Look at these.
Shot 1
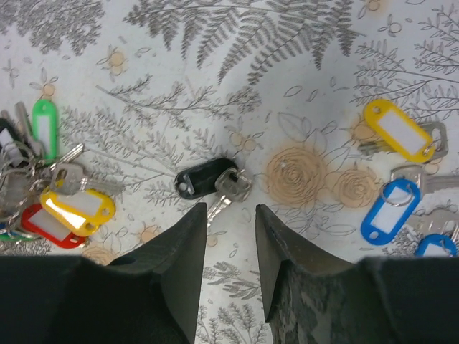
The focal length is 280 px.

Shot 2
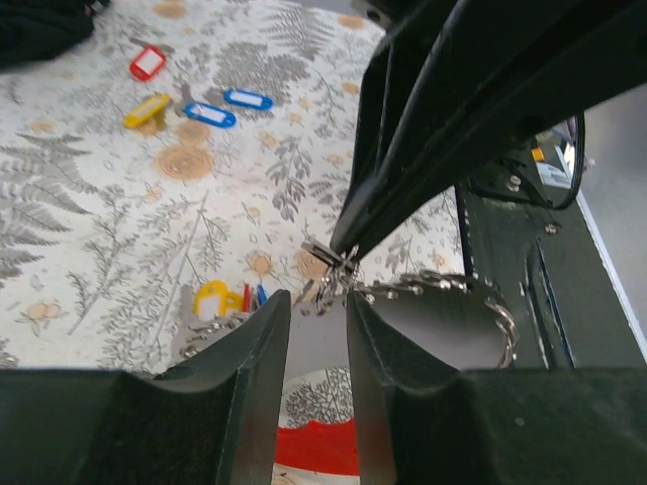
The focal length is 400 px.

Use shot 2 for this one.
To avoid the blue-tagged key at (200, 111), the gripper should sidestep right.
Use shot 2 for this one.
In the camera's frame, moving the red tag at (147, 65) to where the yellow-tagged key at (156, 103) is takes 2.7 cm to the right, 5.3 cm down and 4.0 cm back.
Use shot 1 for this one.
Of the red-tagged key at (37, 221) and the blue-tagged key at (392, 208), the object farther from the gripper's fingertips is the red-tagged key.
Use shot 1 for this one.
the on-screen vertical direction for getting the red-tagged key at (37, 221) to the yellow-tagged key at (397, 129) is up
